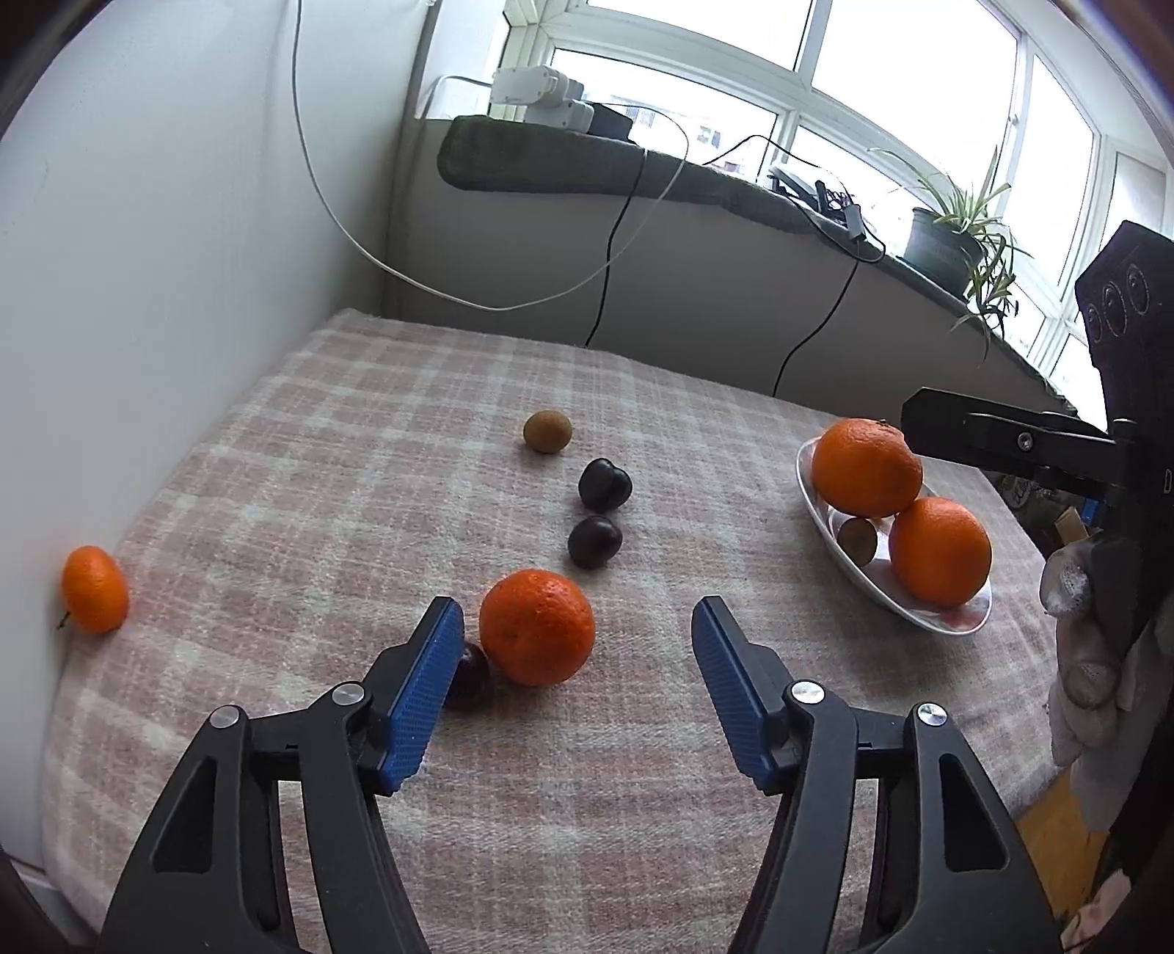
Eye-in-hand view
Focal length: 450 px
(1) Width across the small brown round fruit @ 548,432, please. Round it.
Solution: 0.03 m
(2) From this vantage point, how far off is the small brown round fruit @ 548,432?
a) 0.25 m b) 0.14 m c) 0.08 m d) 0.04 m
Solution: a)
(3) Work out how far the plate is from the camera's viewpoint.
a) 0.19 m b) 0.35 m c) 0.66 m
Solution: a)
(4) Please give distance of the plate @ 935,621 from the small brown round fruit @ 548,432.
a) 0.13 m b) 0.25 m
Solution: b)
